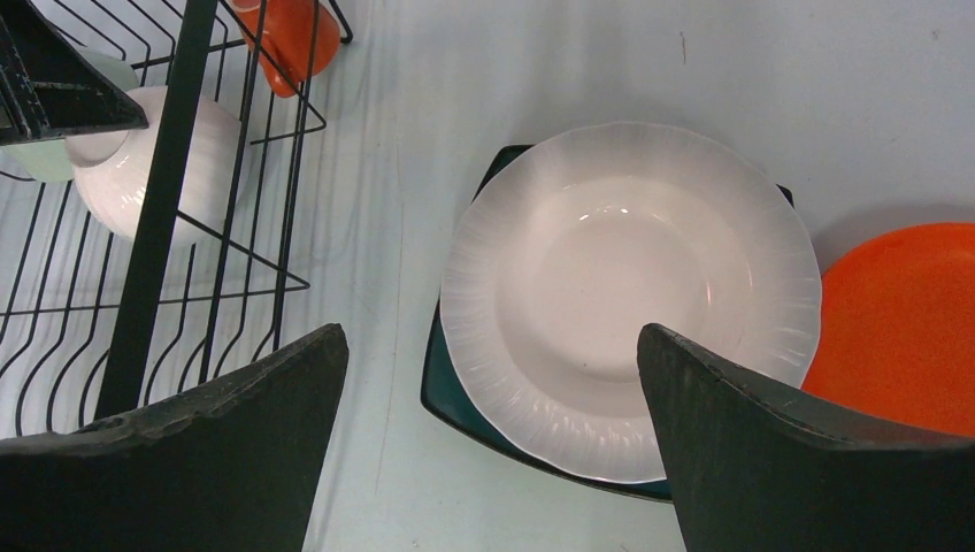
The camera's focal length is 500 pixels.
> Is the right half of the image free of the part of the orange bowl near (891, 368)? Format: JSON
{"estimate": "no"}
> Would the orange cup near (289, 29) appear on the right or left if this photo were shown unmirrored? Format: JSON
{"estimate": "left"}
